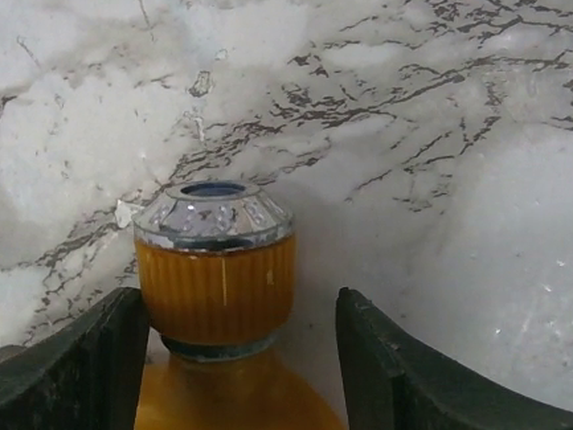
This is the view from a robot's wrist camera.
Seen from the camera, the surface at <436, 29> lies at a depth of 5.6 inches.
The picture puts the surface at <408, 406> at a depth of 3.2 inches.
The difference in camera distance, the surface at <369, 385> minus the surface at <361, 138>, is -1.7 inches.
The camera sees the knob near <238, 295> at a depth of 5.0 inches.
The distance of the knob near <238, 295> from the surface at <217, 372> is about 0.9 inches.
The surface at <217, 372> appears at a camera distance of 5.4 inches.
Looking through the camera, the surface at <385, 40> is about 5.7 inches away.
